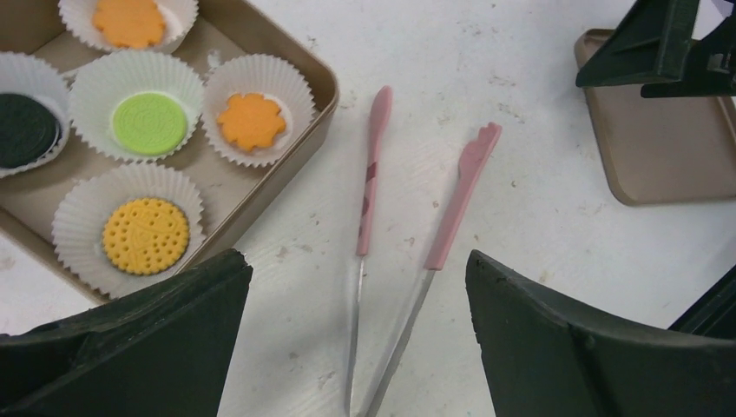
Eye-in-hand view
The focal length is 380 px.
After a left-right mirror of this image, would the dark cookie at [29, 122] sit in the right or left half?
1: right
2: left
=> 1: right
If a cloth is pulled across the picture starting from the left edge, which gets covered first: the dark cookie at [29, 122] or the orange cookie at [252, 122]?
1: the dark cookie
2: the orange cookie
=> 1: the dark cookie
